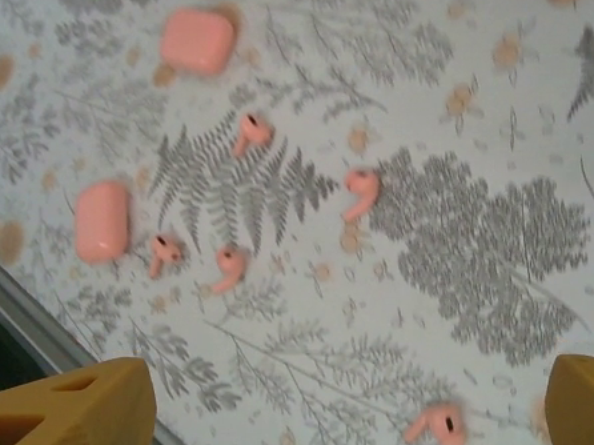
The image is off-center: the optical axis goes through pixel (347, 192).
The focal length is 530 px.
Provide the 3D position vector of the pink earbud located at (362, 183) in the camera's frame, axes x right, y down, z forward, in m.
0.008, -0.005, 0.291

